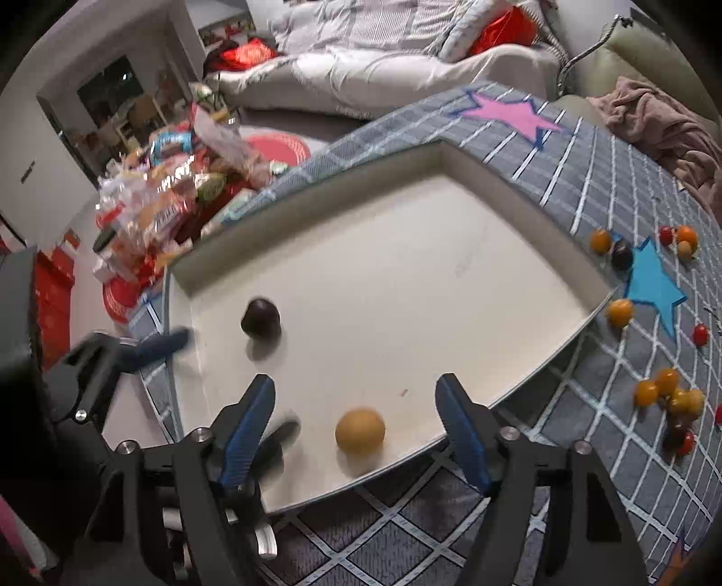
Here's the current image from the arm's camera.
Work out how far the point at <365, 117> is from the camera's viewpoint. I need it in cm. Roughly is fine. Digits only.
112
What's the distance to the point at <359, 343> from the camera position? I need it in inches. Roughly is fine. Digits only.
7
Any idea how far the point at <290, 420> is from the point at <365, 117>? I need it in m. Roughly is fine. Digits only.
1.39
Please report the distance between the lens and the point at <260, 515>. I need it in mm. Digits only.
83
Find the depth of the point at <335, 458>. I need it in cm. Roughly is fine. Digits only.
14
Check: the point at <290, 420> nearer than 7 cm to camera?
Nope
